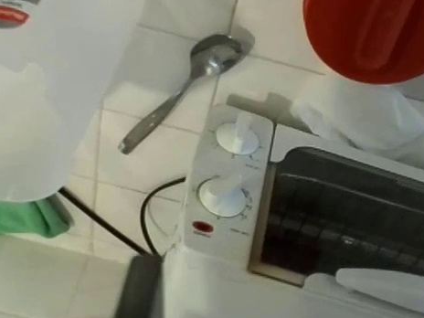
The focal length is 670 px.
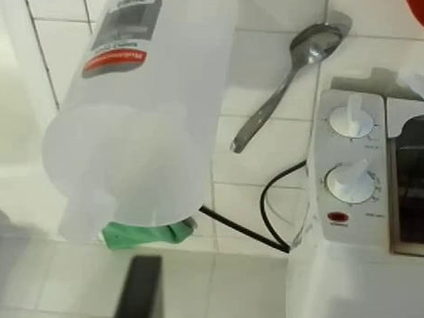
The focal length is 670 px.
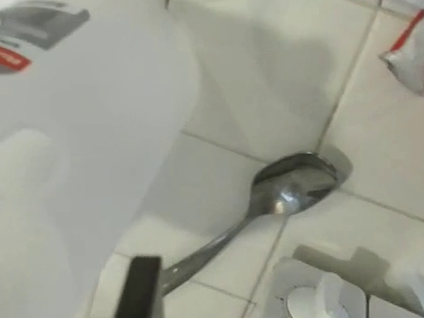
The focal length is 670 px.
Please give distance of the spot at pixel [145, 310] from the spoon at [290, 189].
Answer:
Approx. 0.282 m
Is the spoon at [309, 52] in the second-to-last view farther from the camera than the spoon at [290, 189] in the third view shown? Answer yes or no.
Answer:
Yes
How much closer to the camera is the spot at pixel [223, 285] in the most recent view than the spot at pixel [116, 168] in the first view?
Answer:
0.286 m
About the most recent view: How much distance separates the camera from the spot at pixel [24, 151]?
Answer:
Approx. 0.212 m
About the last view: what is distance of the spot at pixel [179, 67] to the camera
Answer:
Approx. 0.388 m
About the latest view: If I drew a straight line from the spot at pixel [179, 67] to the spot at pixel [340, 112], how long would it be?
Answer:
Approx. 0.098 m
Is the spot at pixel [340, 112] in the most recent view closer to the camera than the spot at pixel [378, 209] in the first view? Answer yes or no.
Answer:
Yes
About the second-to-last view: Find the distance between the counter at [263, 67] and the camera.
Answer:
Approx. 0.665 m
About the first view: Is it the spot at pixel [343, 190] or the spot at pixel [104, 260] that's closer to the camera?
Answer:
The spot at pixel [343, 190]
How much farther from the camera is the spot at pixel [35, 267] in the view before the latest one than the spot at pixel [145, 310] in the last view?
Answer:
0.779 m
